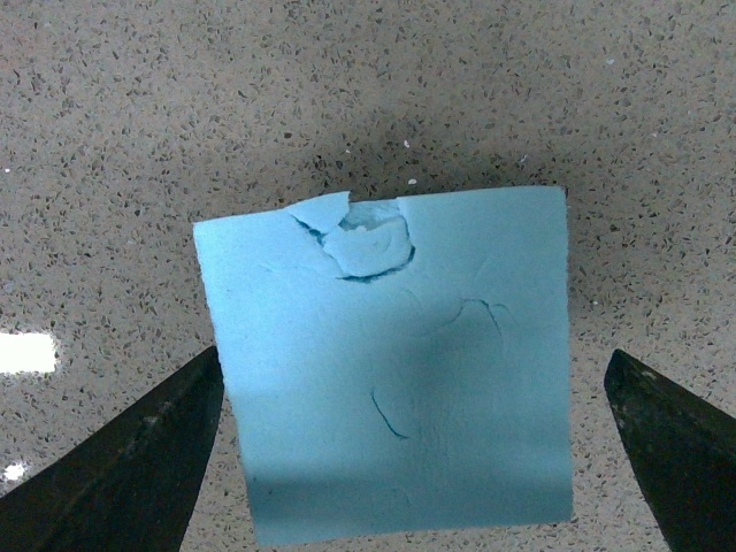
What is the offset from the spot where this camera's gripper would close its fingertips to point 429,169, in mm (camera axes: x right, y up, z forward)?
(15, 64, 83)

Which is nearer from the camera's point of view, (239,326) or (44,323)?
(239,326)

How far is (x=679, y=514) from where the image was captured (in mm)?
79

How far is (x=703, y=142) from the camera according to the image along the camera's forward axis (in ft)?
0.605

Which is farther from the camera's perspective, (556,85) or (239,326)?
(556,85)

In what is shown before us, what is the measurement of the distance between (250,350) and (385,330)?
2.5 cm

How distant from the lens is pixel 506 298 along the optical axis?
3.27 inches

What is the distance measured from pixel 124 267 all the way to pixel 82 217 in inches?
1.03

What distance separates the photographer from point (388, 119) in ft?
0.600

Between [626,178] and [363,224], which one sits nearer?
[363,224]

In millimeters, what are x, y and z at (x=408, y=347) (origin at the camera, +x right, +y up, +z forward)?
(8, -12, 84)

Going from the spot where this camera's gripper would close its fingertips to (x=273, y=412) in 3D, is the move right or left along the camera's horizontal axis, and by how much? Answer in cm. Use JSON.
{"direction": "left", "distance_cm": 2.8}

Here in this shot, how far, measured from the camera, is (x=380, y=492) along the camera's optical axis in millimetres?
86

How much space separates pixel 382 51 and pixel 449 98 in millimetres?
32

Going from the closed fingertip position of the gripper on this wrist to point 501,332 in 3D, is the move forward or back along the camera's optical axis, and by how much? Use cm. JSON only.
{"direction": "back", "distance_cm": 1.8}

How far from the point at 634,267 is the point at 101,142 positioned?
0.223 meters

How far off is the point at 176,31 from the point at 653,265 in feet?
0.704

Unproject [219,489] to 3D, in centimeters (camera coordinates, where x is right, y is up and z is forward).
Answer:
(-6.4, -8.9, 19.6)

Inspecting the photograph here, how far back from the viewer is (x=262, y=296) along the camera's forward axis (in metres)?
0.083

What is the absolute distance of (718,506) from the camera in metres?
0.071

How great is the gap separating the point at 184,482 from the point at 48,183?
0.159 metres

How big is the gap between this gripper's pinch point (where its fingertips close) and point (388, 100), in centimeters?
12.2

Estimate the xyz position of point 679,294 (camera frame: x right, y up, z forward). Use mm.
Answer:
(130, -5, 189)

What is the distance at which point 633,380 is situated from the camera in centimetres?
9.0

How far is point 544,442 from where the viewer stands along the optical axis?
8.7 cm
